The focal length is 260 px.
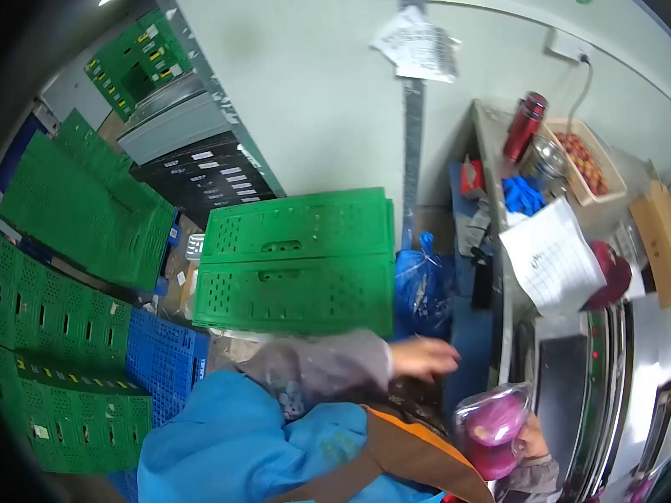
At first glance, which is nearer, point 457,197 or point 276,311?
point 276,311

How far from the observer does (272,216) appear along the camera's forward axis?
30.23 inches

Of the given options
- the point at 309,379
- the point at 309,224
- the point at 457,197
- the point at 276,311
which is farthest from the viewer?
the point at 457,197

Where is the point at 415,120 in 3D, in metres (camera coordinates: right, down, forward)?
(0.162, -0.271, 0.465)

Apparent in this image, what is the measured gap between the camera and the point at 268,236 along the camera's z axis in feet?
2.46

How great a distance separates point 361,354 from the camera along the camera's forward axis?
0.30 m

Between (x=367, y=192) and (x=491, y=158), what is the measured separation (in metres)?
0.38

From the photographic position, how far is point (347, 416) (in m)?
0.23

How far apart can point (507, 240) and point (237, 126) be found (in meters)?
0.69

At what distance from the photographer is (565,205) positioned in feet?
1.56

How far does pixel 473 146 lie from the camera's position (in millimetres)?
858

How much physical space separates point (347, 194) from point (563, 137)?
814mm

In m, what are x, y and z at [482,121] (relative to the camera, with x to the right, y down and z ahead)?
(0.491, -0.441, 0.686)

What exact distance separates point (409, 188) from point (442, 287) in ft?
1.69

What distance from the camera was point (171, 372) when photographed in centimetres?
130.5

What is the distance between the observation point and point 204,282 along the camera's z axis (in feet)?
2.45

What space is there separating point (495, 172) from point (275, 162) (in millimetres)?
600

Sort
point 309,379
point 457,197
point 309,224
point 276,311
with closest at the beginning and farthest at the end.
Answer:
point 309,379, point 276,311, point 309,224, point 457,197

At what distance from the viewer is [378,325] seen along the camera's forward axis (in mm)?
574

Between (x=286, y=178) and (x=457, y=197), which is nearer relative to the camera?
(x=286, y=178)

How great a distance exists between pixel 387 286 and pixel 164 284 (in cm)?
181.2

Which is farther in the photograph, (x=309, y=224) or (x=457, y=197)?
(x=457, y=197)

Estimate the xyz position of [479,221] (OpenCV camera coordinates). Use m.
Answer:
(0.519, -0.110, 0.829)
